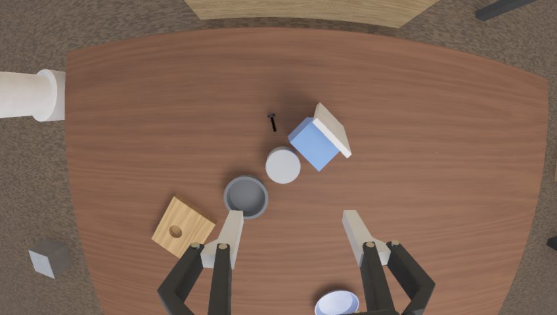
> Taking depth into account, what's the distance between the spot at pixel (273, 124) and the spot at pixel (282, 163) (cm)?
5
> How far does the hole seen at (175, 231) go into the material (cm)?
1
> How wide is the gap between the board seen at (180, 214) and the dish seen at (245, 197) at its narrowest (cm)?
3
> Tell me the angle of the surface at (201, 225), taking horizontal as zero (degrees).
0
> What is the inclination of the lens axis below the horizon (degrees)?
81
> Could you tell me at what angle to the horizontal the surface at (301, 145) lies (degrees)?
0
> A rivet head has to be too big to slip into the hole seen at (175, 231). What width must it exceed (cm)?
2
